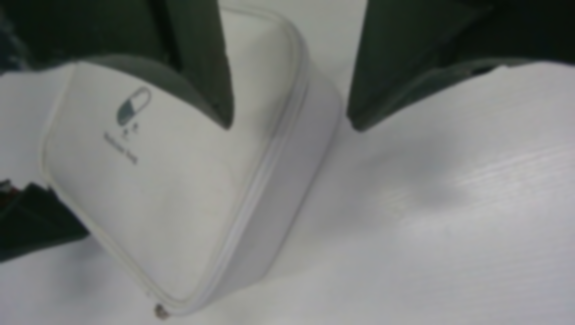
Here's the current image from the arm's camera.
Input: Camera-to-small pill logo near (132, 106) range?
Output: Around 0.236 meters.
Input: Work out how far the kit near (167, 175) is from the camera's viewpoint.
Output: Its depth is about 0.215 meters.
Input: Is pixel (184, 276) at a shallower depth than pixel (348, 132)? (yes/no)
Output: Yes.
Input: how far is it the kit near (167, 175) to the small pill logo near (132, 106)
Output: 0.070 meters or so.
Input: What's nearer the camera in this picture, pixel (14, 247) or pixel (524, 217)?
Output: Pixel (524, 217) is in front.
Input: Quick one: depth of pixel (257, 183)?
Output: Roughly 0.183 meters.
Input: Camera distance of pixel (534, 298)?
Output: That's 0.191 meters.
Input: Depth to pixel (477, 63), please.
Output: Somewhere near 0.062 meters.
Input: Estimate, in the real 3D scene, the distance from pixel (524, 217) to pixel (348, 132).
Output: About 0.138 meters apart.
